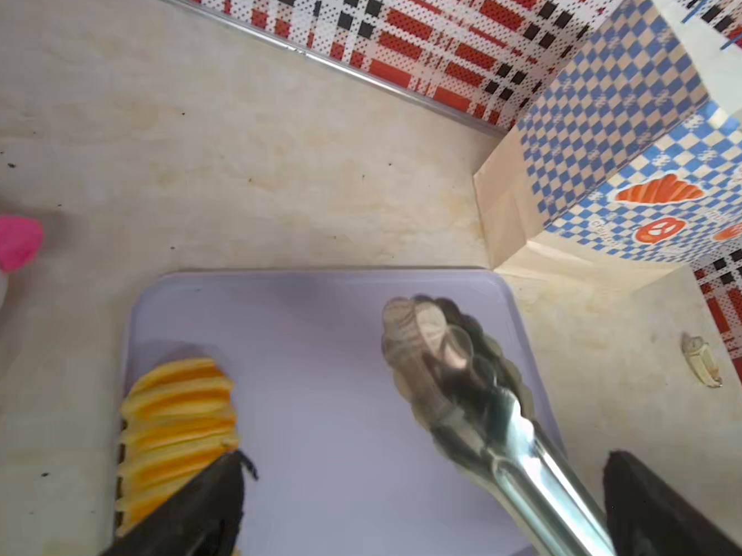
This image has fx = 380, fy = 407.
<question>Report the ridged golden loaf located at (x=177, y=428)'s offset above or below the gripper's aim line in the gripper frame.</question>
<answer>Down: 0.105 m</answer>
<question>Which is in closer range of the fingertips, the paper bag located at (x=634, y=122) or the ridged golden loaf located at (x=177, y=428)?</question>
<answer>The ridged golden loaf</answer>
